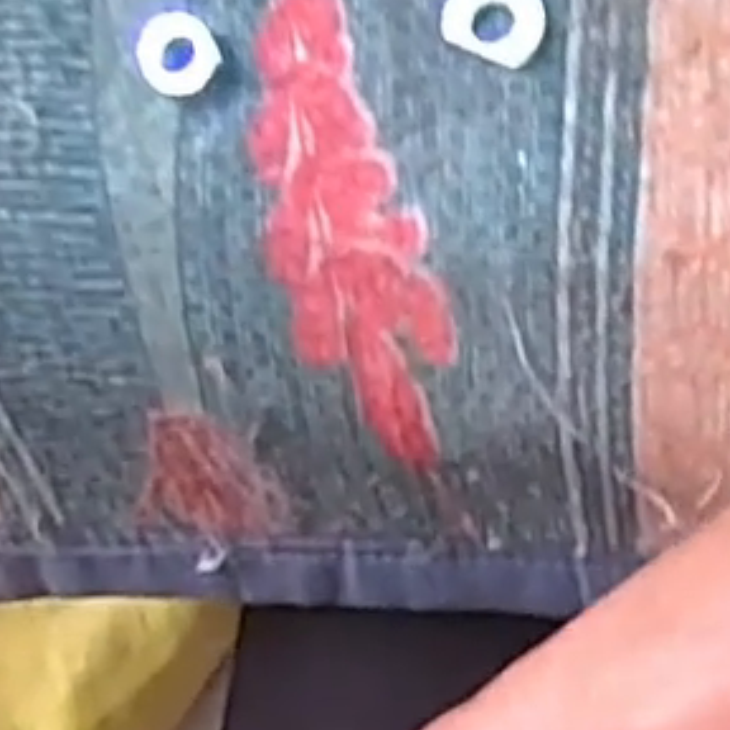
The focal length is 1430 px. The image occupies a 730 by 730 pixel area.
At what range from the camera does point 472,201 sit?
256mm

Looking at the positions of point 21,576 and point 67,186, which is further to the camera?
point 21,576

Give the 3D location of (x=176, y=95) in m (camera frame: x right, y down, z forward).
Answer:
(-0.033, -0.048, 0.267)

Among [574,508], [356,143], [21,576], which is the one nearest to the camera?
[356,143]

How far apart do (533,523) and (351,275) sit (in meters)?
0.071

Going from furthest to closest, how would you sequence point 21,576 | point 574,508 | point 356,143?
1. point 21,576
2. point 574,508
3. point 356,143

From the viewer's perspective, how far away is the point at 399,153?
0.260 meters

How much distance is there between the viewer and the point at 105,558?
1.079ft

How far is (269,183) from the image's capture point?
26.5 centimetres

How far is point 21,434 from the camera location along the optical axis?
302 mm

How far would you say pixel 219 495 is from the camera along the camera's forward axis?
0.308 meters

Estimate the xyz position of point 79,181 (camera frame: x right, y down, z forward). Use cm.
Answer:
(-5.1, -3.3, 27.3)

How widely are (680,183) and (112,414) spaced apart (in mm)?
122

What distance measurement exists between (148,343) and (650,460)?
98 millimetres

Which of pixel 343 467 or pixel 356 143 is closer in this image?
pixel 356 143

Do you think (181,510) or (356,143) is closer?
(356,143)

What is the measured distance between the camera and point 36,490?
0.316 meters

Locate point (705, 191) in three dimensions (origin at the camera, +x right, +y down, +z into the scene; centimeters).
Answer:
(6.0, -3.1, 24.6)

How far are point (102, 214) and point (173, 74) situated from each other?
0.094ft

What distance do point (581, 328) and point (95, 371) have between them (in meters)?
0.095

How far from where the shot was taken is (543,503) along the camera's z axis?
0.289 meters

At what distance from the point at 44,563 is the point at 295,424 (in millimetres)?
84

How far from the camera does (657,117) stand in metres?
0.250
